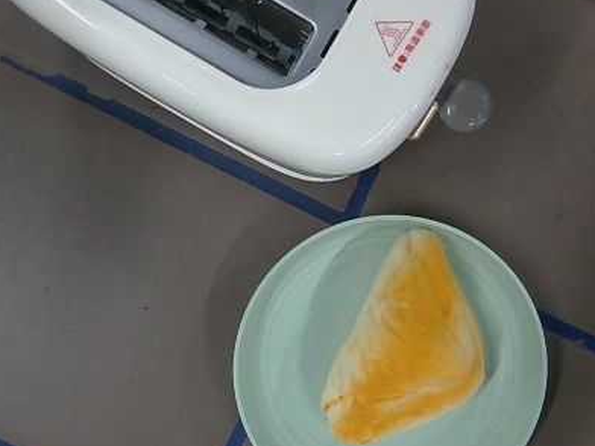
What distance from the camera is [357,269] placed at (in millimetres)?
456

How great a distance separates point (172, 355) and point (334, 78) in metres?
0.244

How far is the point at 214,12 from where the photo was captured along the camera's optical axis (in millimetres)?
347

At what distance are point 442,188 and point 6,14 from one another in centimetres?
30.4

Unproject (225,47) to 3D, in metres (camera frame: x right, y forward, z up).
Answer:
(-0.031, 0.303, 0.076)

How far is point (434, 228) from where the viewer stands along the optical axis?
0.442 meters

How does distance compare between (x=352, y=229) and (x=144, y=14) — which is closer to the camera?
(x=144, y=14)

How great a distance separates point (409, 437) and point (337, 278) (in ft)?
0.383

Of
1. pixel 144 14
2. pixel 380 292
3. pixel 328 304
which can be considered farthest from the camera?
pixel 328 304

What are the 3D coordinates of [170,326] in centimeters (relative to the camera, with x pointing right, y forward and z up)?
(-8.4, 46.4, -6.9)

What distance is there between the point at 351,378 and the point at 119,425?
162mm

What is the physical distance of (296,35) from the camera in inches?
12.92

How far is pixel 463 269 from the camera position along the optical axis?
1.490ft

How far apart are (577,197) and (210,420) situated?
28.4 cm

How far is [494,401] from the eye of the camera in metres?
0.462

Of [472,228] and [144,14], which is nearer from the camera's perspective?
[144,14]

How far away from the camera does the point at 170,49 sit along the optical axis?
29.8 centimetres

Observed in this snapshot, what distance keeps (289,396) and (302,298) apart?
0.067 meters

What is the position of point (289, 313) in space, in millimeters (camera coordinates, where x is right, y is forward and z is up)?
(-5, 457, -59)

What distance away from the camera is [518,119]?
45.7cm

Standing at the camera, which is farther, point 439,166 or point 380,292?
point 439,166

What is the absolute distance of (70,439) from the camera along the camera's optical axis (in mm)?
468

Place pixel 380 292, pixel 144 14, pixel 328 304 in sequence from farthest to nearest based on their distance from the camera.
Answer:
1. pixel 328 304
2. pixel 380 292
3. pixel 144 14
